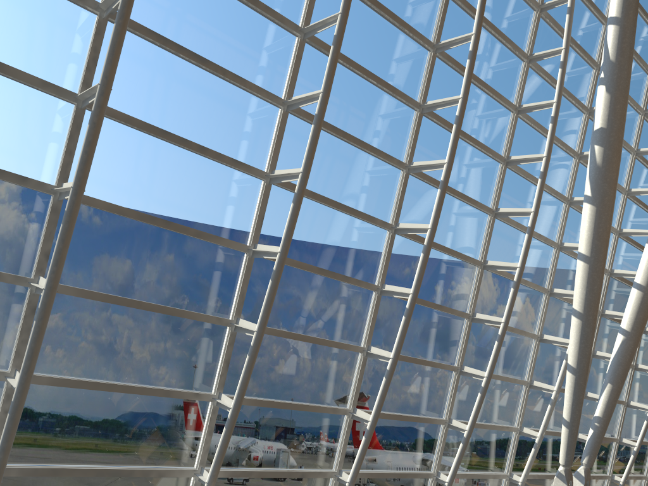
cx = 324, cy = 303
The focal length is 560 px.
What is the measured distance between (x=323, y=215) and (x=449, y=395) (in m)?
4.91

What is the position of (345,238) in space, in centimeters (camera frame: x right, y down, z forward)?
(36, -109, 937)

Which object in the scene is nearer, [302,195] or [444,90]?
[302,195]

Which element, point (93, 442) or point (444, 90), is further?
point (444, 90)

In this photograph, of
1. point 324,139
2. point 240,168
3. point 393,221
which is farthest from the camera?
point 393,221

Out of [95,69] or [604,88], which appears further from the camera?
[604,88]

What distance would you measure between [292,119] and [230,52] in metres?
1.30

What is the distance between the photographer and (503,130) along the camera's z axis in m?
11.6

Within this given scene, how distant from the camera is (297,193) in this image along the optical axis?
7518mm

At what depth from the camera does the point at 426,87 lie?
394 inches

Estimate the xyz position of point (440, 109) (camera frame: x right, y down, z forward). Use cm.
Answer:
(218, -361, 1040)

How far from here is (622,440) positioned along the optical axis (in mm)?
16431

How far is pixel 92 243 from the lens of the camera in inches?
272

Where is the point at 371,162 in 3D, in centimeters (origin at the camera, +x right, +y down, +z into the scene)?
(80, -241, 952)

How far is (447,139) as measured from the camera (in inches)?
418

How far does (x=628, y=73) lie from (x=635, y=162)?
17.7 feet

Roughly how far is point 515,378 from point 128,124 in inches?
391

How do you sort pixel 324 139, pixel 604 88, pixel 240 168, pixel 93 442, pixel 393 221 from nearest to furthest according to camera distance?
pixel 93 442 → pixel 240 168 → pixel 324 139 → pixel 393 221 → pixel 604 88

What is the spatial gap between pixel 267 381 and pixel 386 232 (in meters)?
3.40

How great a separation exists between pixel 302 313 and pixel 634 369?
12.3m

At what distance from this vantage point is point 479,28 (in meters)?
9.30

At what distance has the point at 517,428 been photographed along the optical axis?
13.1 m

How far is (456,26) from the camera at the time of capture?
34.1 feet
